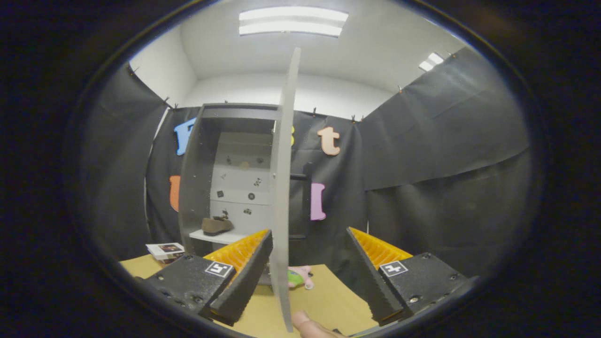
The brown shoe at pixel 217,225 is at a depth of 56.2 centimeters.
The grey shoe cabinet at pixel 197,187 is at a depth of 57.7 centimeters.
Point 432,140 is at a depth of 56.8 centimeters.
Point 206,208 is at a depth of 66.2 centimeters.
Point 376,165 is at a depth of 104.4 centimeters.
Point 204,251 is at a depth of 53.3 centimeters.
